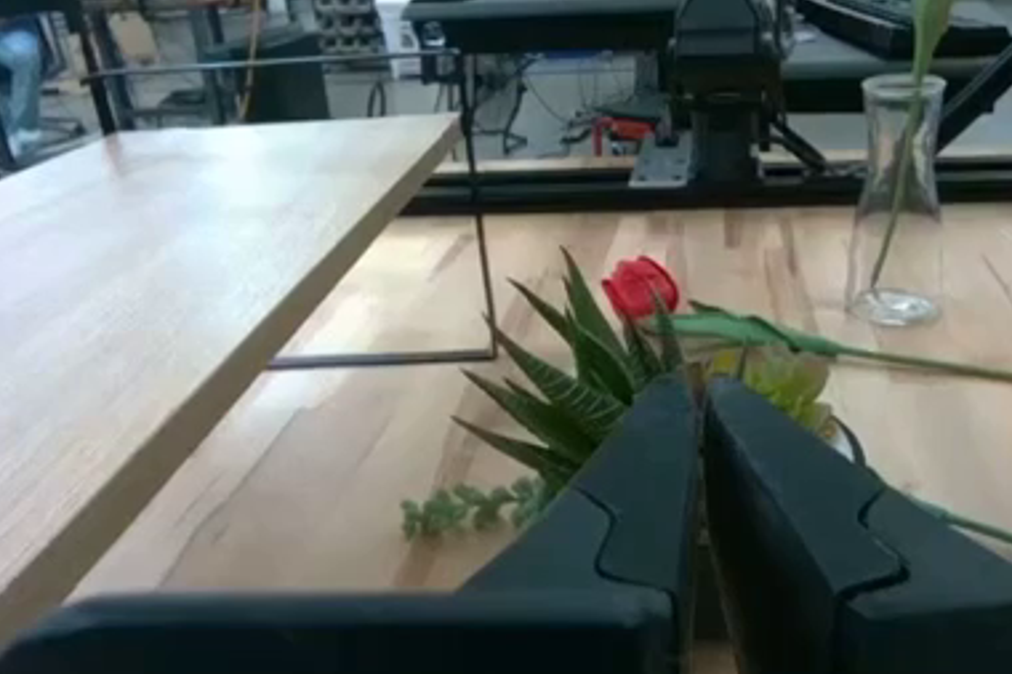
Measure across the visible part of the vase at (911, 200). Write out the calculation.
Real span ≈ 4.6 cm
Endpoints: (862, 199), (939, 202)
Span in the image = √((939 - 862)² + (202 - 199)²) = 77 px
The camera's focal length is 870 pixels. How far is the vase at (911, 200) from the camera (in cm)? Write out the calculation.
Depth = focal length × real span / span in the image = 870 × 4.6 / 77 = 52.0 cm
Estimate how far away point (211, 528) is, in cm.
41.1
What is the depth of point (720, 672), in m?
0.300
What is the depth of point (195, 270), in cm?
27.9
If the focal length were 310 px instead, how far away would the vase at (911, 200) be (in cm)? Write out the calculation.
Depth = focal length × real span / span in the image = 310 × 4.6 / 77 = 18.5 cm
